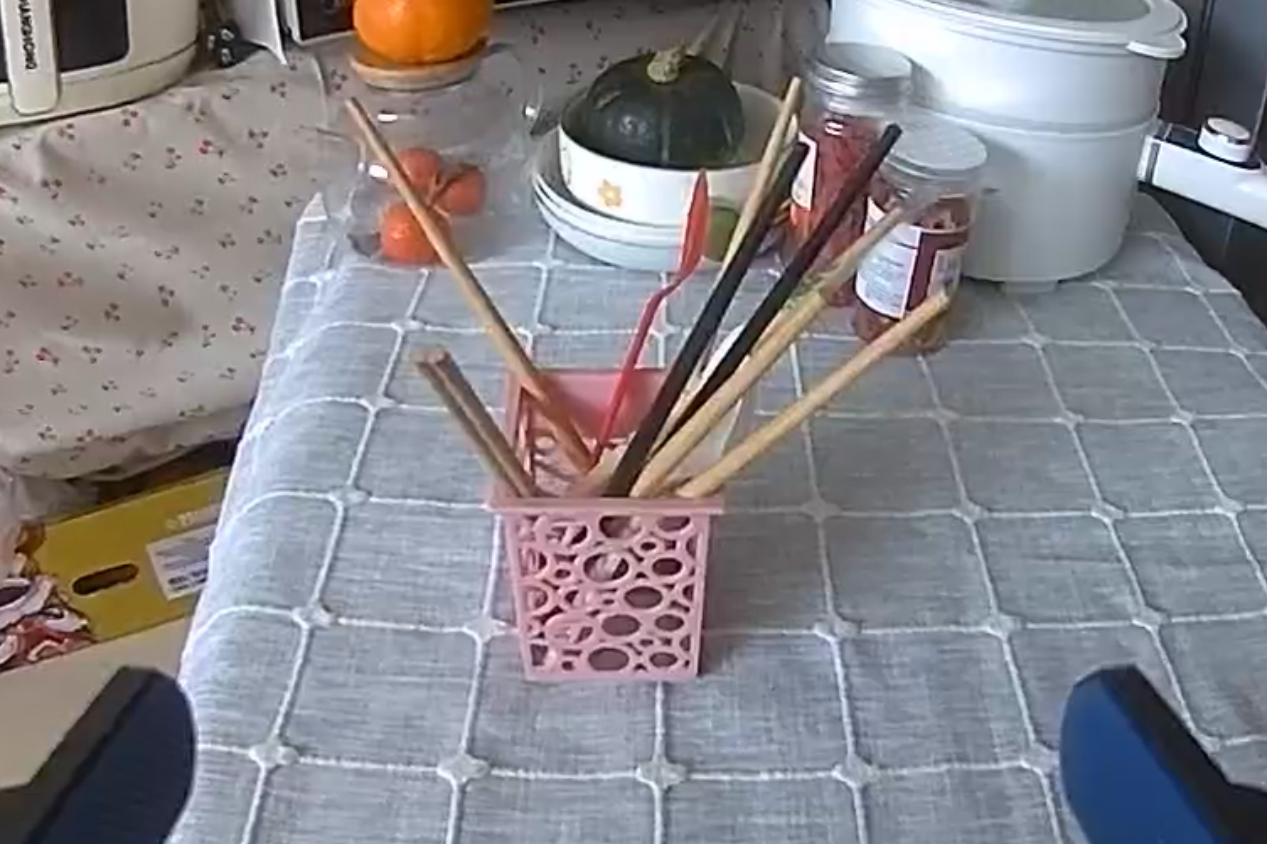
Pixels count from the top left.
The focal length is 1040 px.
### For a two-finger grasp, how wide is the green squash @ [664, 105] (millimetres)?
104 mm.

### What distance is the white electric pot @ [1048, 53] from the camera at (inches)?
20 in.

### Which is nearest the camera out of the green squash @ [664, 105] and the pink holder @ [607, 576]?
The pink holder.

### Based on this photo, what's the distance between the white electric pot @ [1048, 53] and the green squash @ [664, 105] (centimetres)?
22 cm.

